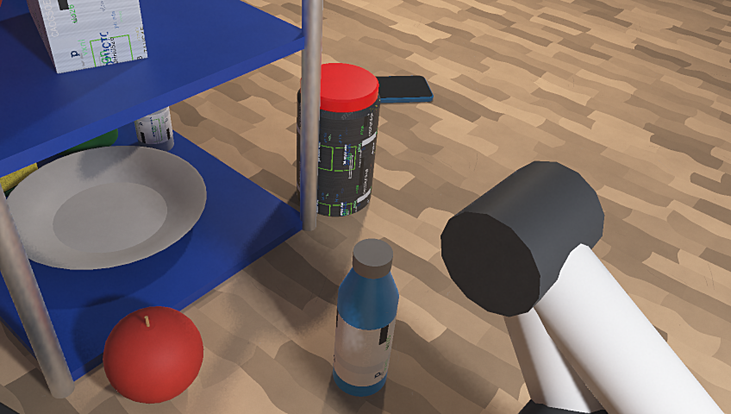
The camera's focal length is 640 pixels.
How much extra depth does the plate @ [106, 206] have over the bottle @ [365, 320]?
Answer: It's 205 mm deeper.
Depth to the jar @ [344, 138], please.
Answer: Looks like 659 mm.
Camera-to-pixel [318, 134] range?
Answer: I'd say 639 mm.
Report the depth value at pixel [32, 139].
Answer: Somewhere near 421 mm.
The plate @ [106, 206] from the jar @ [344, 138], distance?
Answer: Roughly 271 mm.
What's the depth of pixel [132, 40] in this frame?
Answer: Roughly 501 mm from the viewpoint.
Could you estimate how far pixel [138, 49] is from the camera?
Answer: Pixel [138, 49] sits about 508 mm away.
Determine the distance from pixel [345, 99] to the bottle @ [365, 320].
Answer: Close to 243 mm.
